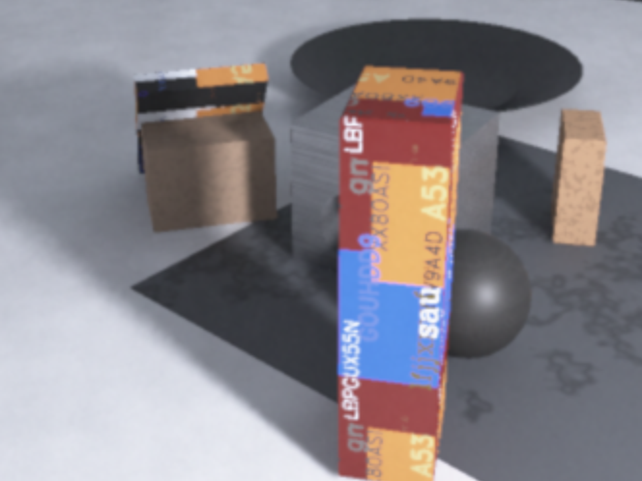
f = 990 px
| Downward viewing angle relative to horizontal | 30° |
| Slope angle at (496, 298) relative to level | 64° |
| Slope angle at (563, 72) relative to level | 25° |
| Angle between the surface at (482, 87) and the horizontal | 0° |
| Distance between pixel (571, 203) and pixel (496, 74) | 25.4 centimeters |
